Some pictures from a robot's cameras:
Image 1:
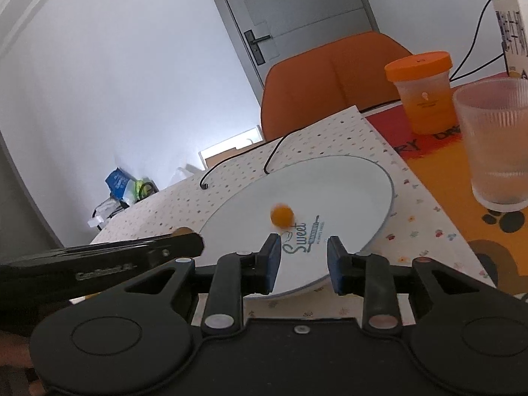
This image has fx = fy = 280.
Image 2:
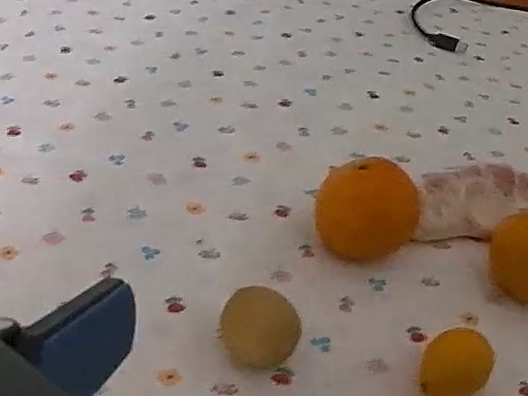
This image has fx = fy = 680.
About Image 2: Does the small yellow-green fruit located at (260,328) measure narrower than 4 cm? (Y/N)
Y
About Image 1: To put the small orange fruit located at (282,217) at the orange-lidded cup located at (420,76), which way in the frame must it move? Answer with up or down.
up
